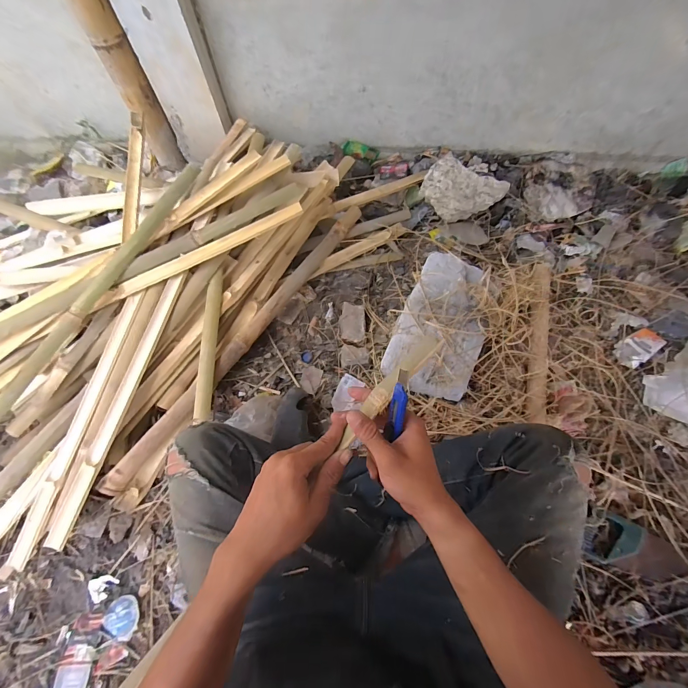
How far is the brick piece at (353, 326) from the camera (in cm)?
86.3
